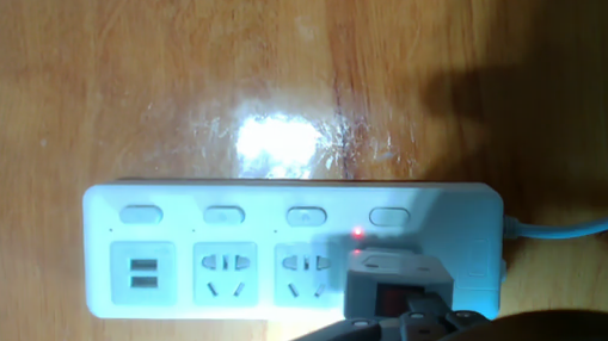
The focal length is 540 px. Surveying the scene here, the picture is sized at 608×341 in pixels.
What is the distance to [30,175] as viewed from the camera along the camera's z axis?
0.317m

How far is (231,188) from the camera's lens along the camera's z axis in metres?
0.276

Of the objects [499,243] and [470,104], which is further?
[470,104]

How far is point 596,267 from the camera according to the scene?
0.295 m

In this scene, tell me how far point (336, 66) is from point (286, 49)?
0.029m

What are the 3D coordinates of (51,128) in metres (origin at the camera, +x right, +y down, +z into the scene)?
(-0.142, -0.024, 0.314)

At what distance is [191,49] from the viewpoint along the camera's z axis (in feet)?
0.999

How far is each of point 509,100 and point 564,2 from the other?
0.192ft

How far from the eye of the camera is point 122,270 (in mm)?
281

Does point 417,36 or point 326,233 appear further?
point 417,36

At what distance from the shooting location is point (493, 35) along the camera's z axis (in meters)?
0.291

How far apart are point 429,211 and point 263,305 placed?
0.098 m

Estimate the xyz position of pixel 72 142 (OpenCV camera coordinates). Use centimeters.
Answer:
(-13.1, -1.6, 31.3)

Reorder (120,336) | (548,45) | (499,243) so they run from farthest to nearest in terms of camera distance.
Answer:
(120,336) > (548,45) > (499,243)

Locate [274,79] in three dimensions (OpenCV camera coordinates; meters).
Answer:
(-0.016, -0.051, 0.302)

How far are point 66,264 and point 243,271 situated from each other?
114 millimetres

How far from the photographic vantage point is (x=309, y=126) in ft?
0.992

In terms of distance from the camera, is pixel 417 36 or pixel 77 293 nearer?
pixel 417 36

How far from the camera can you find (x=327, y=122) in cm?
30.1

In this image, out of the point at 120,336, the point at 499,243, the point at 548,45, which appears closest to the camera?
the point at 499,243

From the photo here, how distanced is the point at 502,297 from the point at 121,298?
0.207m

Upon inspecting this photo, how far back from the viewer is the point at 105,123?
31.1 centimetres

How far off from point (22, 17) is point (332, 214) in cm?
20.5
